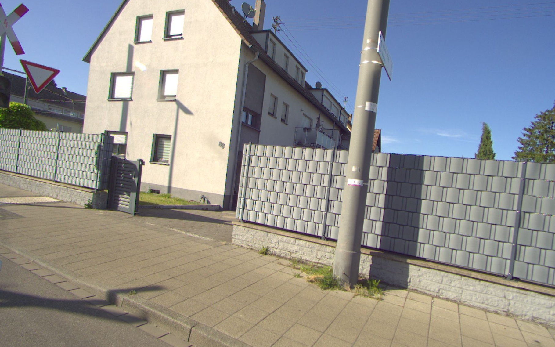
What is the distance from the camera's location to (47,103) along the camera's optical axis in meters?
46.3

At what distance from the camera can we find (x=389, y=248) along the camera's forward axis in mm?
4411

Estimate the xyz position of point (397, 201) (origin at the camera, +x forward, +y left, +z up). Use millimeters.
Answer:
(4412, -1783, -401)

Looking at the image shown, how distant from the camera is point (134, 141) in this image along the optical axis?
15164mm

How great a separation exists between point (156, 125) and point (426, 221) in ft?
43.7

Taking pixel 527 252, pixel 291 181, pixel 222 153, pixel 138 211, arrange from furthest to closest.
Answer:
pixel 222 153
pixel 138 211
pixel 291 181
pixel 527 252

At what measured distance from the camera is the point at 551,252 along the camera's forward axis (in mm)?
3501

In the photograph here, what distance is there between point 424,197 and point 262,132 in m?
11.4

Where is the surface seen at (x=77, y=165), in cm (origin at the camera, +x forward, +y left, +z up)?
(864, 562, 22)

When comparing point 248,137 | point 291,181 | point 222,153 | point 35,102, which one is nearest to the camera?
point 291,181

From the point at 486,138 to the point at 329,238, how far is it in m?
16.9

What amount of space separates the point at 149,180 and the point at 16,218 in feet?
26.5

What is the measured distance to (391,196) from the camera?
447cm

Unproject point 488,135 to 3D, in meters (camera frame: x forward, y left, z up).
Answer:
(17.22, -12.25, 2.14)

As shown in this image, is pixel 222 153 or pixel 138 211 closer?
pixel 138 211

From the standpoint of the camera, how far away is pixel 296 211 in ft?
17.1

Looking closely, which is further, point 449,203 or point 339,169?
point 339,169

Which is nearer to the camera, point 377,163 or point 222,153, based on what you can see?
point 377,163

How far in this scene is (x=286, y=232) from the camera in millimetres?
5319

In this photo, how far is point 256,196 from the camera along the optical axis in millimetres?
5642

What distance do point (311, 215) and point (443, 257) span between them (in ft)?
6.68

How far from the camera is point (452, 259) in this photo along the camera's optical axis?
13.1 feet

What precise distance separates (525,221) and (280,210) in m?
3.49
